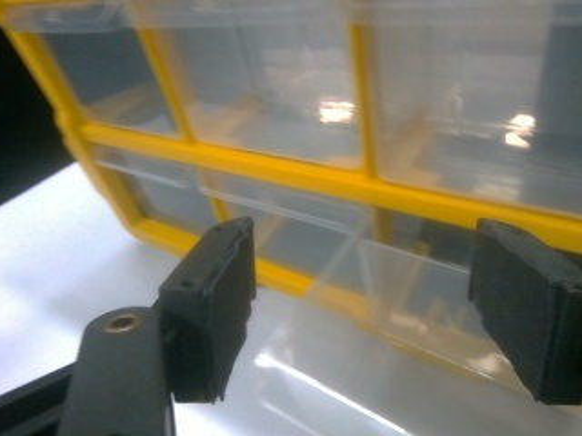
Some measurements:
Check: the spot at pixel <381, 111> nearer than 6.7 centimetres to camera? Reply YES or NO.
NO
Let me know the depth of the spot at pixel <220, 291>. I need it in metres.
approximately 0.076 metres
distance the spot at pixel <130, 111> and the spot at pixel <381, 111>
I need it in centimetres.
approximately 18.3 centimetres
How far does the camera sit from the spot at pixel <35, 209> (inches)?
approximately 18.5 inches
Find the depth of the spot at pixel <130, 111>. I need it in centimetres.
approximately 27.0 centimetres
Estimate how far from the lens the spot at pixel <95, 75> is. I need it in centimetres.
approximately 27.1 centimetres
